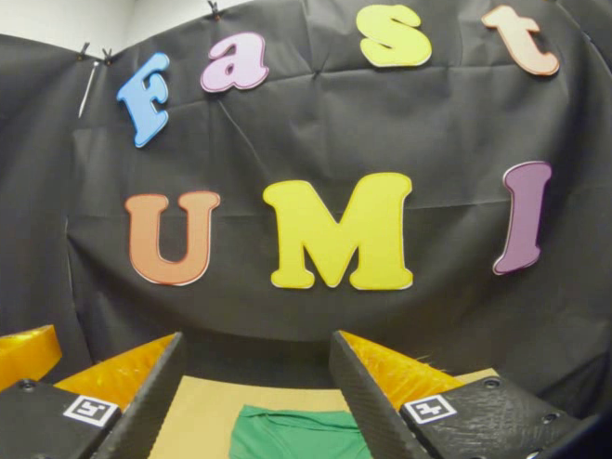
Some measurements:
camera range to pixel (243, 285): 77.1 cm
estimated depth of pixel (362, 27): 65.4 cm
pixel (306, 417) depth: 60.0 cm
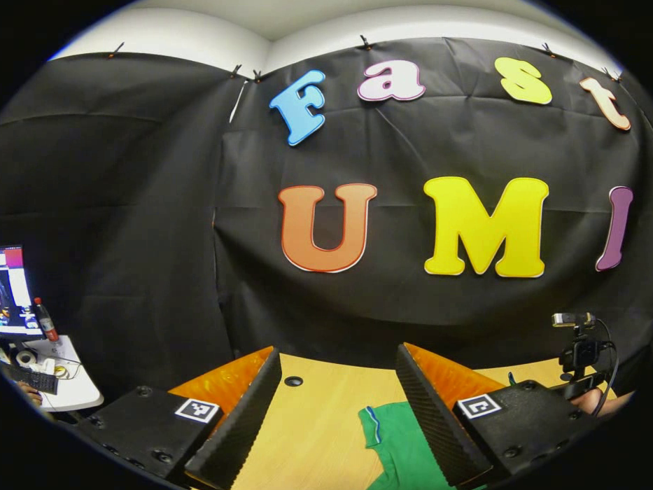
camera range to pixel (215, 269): 72.1 cm
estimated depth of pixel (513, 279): 39.8 cm
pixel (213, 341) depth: 67.6 cm
